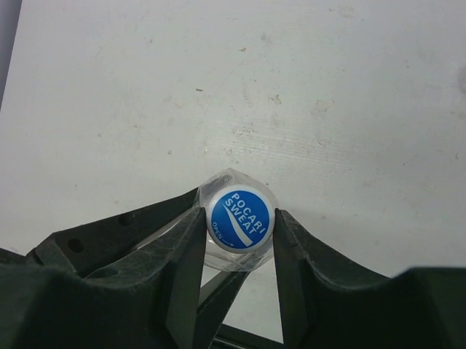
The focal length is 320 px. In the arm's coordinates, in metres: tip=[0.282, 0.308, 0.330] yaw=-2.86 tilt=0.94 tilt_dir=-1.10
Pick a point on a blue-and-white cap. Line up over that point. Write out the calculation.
Blue-and-white cap: at (239, 210)
Going straight down, the gripper lands at: (238, 212)
Gap right in the image ≈ 0.005 m
Gap up in the image ≈ 0.002 m
Image right, in the arm's axes = (cos(yaw), sin(yaw)) = (cos(-2.86), sin(-2.86)) = (-0.961, -0.278)
Image up, in the arm's axes = (-sin(yaw), cos(yaw)) = (0.278, -0.961)
Move = gap right * image right + gap up * image up = 0.005 * (-0.961, -0.278) + 0.002 * (0.278, -0.961) = (-0.004, -0.003) m
New position = tip + move = (0.282, 0.308) + (-0.004, -0.003) = (0.278, 0.305) m
Length of the move = sqrt((-0.004)^2 + (-0.003)^2) = 0.005 m
Already lined up (within 0.02 m)? 0.005 < 0.02, so yes
